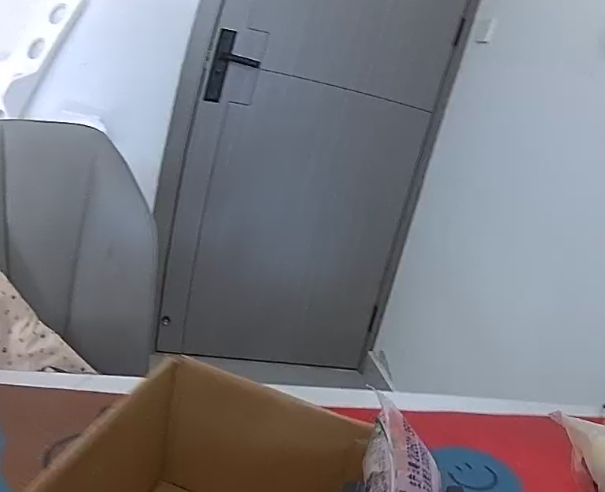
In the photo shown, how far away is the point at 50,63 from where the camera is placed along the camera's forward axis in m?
1.630

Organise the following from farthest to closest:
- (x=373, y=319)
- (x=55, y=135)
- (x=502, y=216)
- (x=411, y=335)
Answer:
(x=373, y=319), (x=411, y=335), (x=502, y=216), (x=55, y=135)

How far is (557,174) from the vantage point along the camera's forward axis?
4.257 ft

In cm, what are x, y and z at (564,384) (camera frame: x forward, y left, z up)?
(113.6, -55.7, -28.6)

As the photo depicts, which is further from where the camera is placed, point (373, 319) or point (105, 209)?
point (373, 319)

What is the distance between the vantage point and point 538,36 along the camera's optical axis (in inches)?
57.43

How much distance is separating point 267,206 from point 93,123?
63.8 cm

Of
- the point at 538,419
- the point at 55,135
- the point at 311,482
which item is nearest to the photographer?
the point at 311,482

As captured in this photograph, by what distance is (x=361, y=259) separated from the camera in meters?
2.072

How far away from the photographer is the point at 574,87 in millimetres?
1282

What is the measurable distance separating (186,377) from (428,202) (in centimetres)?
167.6

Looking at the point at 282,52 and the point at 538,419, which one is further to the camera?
the point at 282,52

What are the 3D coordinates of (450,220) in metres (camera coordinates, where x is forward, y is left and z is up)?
(1.771, -0.451, 0.086)

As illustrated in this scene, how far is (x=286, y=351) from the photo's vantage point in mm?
2122

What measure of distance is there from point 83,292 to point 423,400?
575 millimetres

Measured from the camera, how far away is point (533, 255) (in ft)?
4.387

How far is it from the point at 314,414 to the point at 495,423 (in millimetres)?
312

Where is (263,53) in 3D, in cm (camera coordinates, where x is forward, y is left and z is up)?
(177.8, 13.6, 60.5)

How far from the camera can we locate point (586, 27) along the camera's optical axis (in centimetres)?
126.1

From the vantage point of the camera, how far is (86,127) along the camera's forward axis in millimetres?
912

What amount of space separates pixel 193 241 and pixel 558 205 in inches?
45.27

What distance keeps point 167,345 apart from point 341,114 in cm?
98.0

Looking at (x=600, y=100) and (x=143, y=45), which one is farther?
(x=143, y=45)
